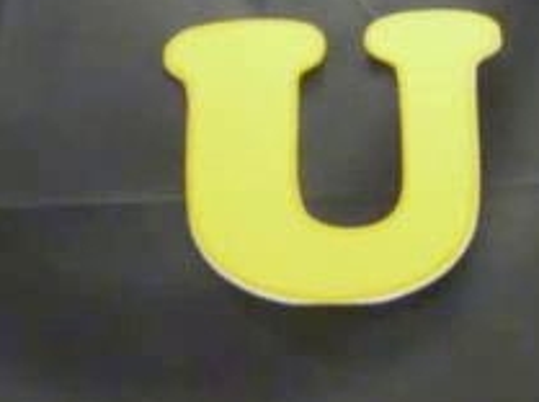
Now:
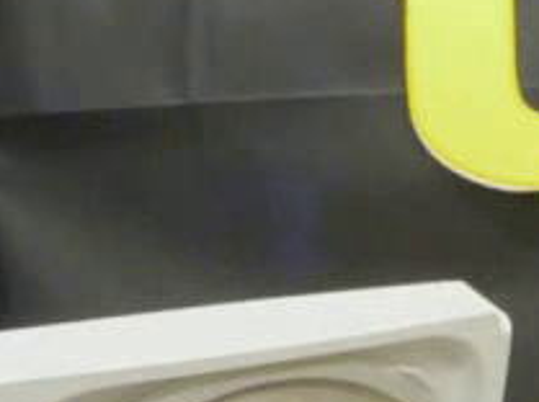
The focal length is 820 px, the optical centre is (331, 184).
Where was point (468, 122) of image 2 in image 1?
[247, 233]
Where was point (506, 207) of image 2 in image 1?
[291, 320]
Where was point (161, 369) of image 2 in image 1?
out of view
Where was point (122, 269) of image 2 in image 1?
out of view
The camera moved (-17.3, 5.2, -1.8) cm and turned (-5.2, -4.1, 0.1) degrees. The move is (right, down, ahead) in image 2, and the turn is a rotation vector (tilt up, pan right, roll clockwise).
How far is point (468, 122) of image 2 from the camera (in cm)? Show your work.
Same point in image 1: (247, 233)
Lens distortion: too large to triangulate
Depth ≈ 88.5 cm
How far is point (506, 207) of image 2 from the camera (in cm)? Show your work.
Same point in image 1: (291, 320)
Lens distortion: too large to triangulate
Depth ≈ 87.1 cm
